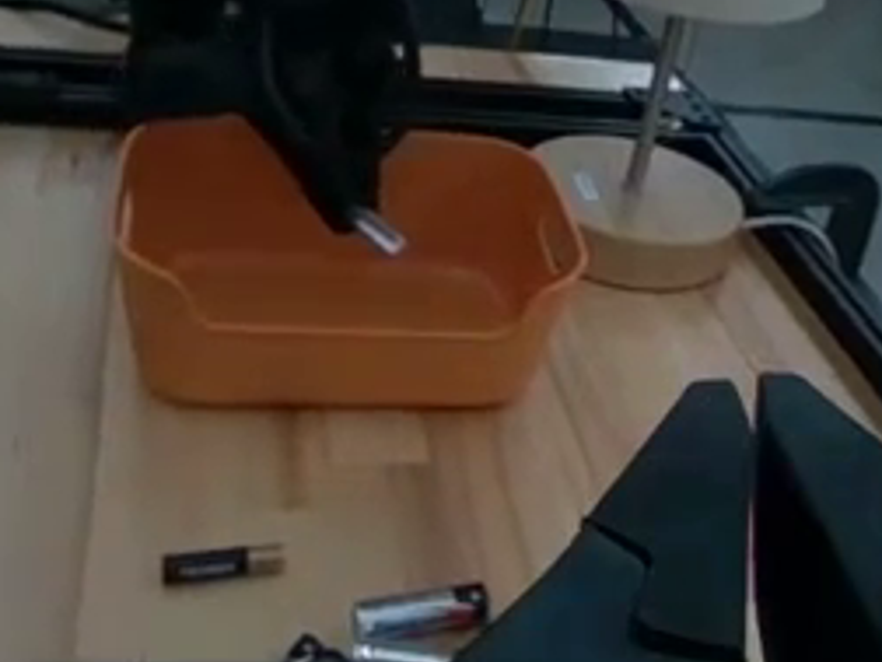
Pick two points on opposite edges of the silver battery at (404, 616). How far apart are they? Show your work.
Physical size ≈ 4.8 cm
Opposite edges: (356, 625), (487, 603)
Size in the image = √((487 − 356)² + (625 − 603)²) = 133 px
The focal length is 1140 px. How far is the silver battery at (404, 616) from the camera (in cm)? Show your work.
Depth = focal length × physical size ÷ size in the image = 1140 × 4.8 ÷ 133 = 41.1 cm
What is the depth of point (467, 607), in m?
0.42
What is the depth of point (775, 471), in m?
0.08
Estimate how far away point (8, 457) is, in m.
0.45
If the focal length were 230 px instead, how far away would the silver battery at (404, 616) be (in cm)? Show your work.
Depth = focal length × physical size ÷ size in the image = 230 × 4.8 ÷ 133 = 8.3 cm
